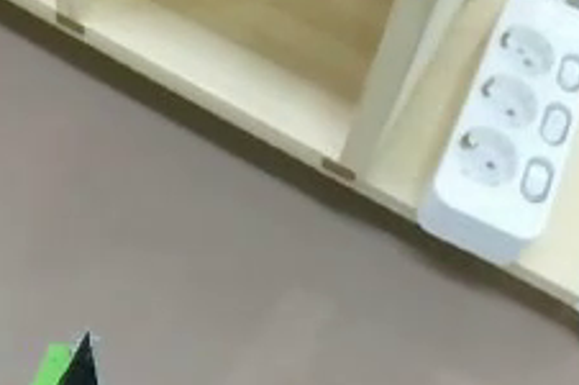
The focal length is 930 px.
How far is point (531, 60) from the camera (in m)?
0.57
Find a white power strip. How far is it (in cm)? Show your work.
Pixel: (521, 111)
Edges: (463, 104), (567, 148)
Size in the image = sqrt((567 - 463)^2 + (148 - 104)^2) = 113 px
Actual size: about 6.8 cm
Distance = focal length * actual size / size in the image = 930 * 6.8 / 113 = 56.0 cm
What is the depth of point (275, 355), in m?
0.54
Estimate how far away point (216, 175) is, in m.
0.60
